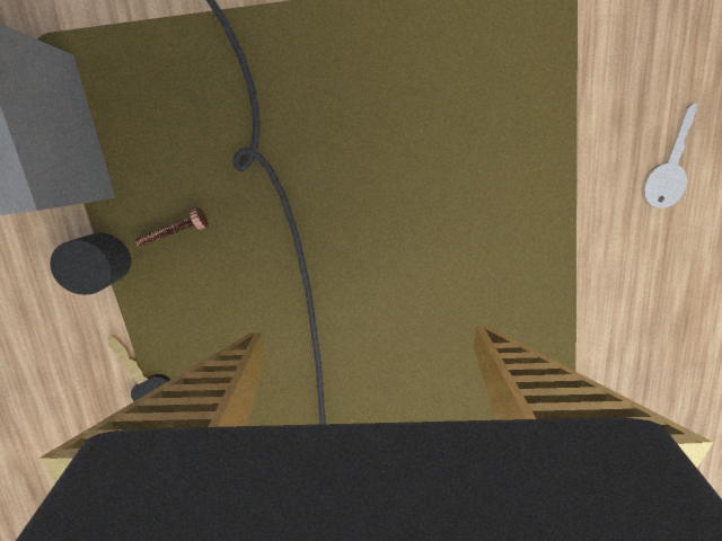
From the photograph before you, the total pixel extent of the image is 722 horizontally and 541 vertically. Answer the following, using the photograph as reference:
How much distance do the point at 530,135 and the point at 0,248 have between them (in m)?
0.292

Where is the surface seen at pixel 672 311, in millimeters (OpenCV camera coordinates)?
(204, 27, 255)

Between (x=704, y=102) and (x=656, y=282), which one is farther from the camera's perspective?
(x=656, y=282)

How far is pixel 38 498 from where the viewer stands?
248mm

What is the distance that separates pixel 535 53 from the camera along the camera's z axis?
20.5 cm

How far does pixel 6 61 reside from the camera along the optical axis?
144 mm

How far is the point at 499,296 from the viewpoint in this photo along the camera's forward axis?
0.240 meters

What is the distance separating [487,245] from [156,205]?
0.611ft

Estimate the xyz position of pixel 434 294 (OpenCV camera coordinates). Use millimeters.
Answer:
(45, 15, 236)

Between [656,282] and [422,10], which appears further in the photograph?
[656,282]

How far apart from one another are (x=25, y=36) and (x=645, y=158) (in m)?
0.309

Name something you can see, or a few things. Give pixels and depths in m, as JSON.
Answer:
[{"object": "cylinder", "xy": [90, 263], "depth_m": 0.192}, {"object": "key", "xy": [135, 370], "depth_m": 0.228}, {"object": "block", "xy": [45, 130], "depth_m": 0.160}, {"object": "bolt", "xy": [176, 227], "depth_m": 0.204}]

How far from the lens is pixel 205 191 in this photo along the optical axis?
20.8 cm

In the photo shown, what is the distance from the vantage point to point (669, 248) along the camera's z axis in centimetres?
24.3

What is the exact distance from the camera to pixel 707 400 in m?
0.277

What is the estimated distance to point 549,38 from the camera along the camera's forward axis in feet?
0.669

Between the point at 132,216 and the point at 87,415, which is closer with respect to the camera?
the point at 132,216

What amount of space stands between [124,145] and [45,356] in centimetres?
13.1
